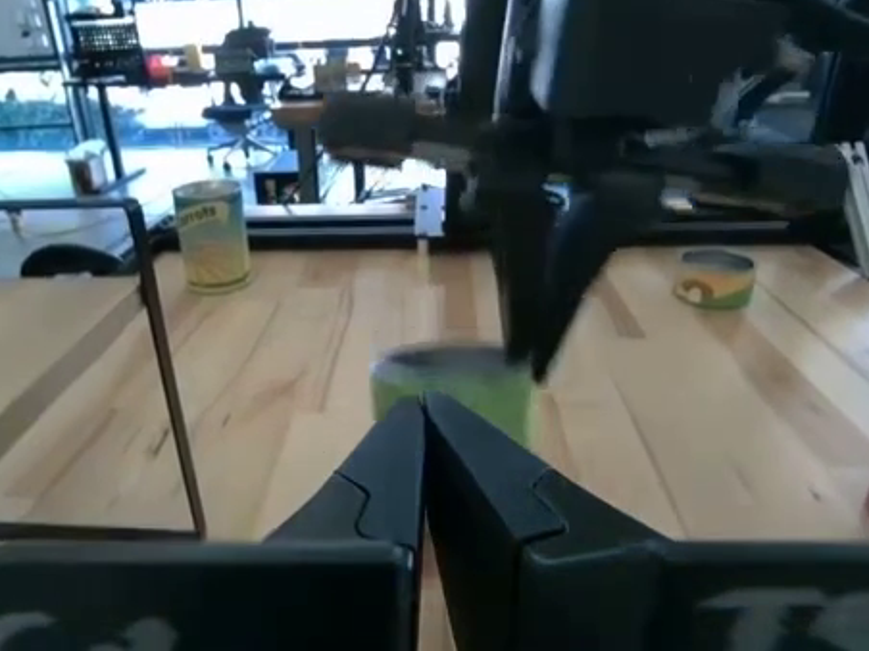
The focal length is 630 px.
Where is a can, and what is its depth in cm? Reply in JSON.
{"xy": [210, 219], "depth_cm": 59.2}
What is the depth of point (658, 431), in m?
0.389
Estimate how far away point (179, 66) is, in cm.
368.8
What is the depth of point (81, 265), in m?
0.624
